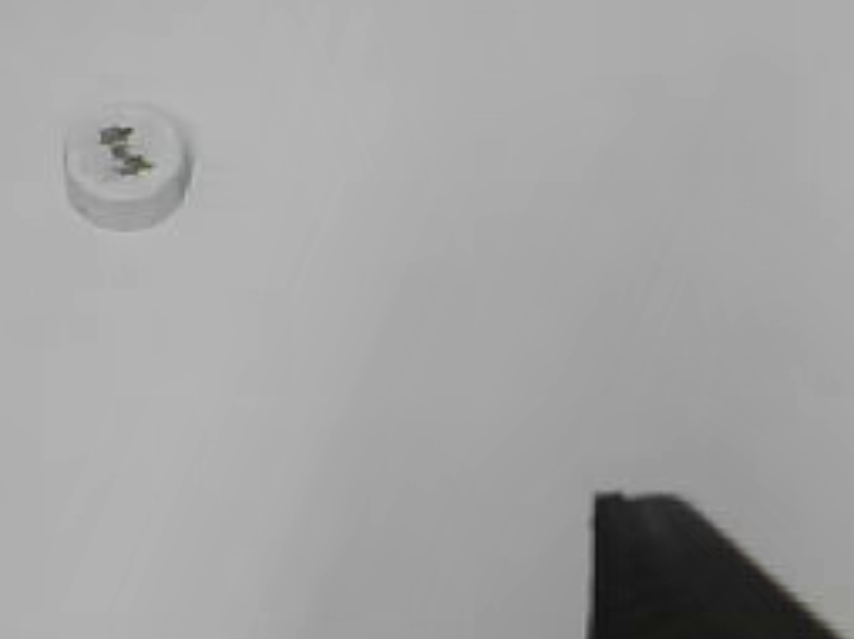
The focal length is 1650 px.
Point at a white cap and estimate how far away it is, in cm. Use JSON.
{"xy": [129, 159], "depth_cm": 39.9}
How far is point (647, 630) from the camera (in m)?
0.104
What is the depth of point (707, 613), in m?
0.098
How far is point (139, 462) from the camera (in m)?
0.370
